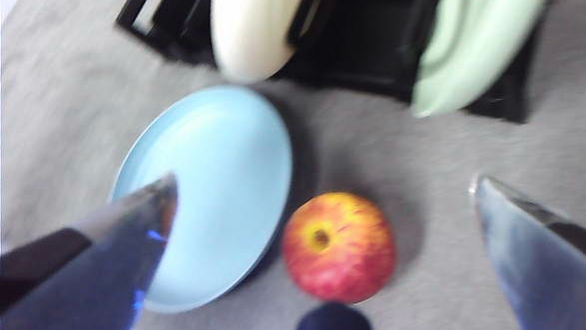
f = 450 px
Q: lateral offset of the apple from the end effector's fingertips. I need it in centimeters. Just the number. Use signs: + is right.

+0.8

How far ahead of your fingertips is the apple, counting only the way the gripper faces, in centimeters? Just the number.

11.1

